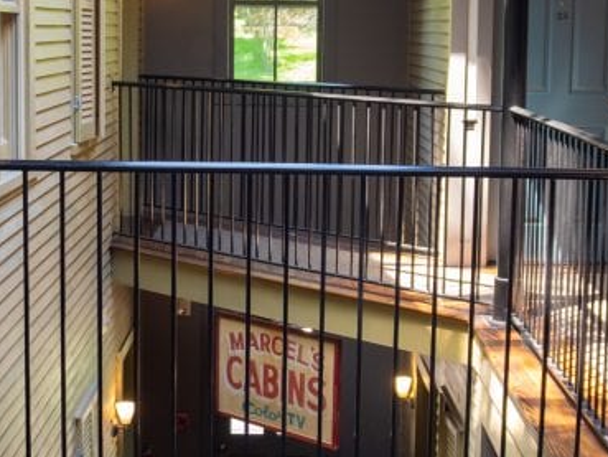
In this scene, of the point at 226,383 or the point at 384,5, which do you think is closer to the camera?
the point at 226,383

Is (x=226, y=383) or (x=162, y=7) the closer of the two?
(x=226, y=383)

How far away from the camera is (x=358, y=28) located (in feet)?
35.3

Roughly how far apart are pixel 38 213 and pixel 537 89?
3389mm

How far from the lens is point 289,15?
10.8m

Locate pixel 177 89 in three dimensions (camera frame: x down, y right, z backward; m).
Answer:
(-0.98, -0.90, -8.77)

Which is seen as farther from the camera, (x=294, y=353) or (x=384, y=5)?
(x=384, y=5)

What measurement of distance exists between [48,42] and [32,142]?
710mm

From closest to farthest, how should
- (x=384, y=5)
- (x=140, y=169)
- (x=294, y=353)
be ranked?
(x=140, y=169), (x=294, y=353), (x=384, y=5)

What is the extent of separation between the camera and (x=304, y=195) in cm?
915

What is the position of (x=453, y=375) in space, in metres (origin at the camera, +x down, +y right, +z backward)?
(1.03, 1.05, -8.77)

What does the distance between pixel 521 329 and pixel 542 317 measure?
59 cm

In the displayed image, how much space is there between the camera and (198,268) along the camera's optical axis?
8.54 meters

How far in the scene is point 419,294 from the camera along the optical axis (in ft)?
23.1

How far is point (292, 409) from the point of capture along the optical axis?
8.73m

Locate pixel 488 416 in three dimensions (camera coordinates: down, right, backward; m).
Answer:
(0.87, 0.85, -5.81)

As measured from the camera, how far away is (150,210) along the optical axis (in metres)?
9.67

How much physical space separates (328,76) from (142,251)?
115 inches

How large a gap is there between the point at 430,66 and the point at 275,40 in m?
2.15

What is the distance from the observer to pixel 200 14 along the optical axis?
10.7 meters

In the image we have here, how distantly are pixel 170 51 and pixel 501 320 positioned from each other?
5420mm

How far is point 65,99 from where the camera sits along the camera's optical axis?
7.01 m

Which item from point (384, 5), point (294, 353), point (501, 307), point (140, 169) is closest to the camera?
point (140, 169)
